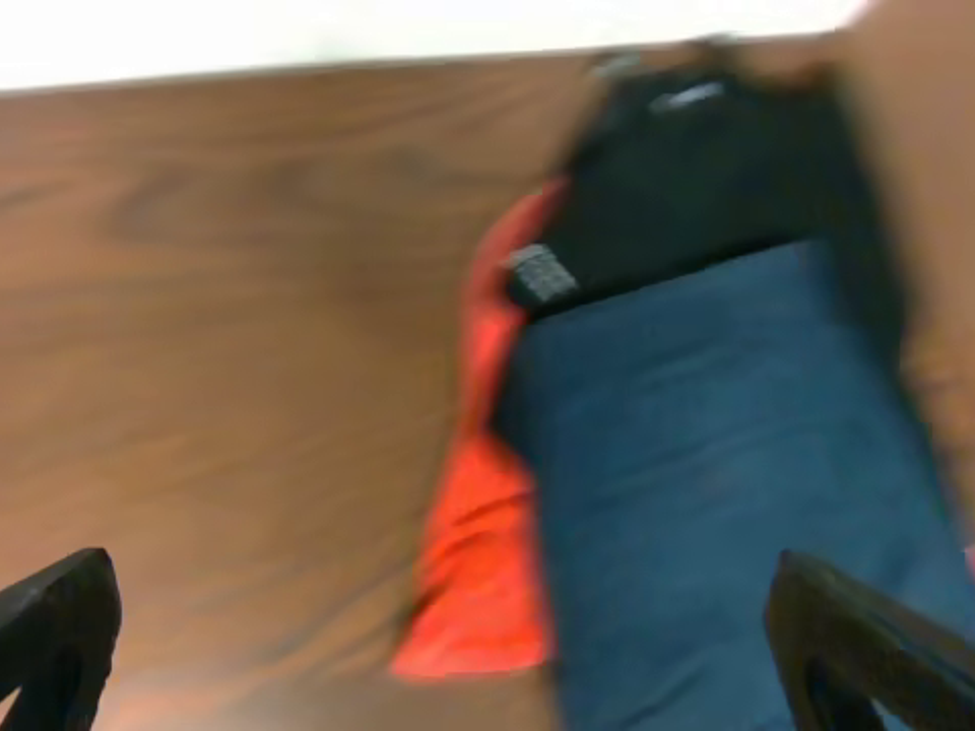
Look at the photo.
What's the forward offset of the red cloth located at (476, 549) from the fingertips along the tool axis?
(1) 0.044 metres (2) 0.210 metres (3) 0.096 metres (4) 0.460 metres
2

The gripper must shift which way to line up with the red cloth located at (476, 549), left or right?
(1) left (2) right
2

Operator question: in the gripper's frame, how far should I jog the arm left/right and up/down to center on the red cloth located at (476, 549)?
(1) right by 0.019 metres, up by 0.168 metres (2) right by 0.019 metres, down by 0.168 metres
2

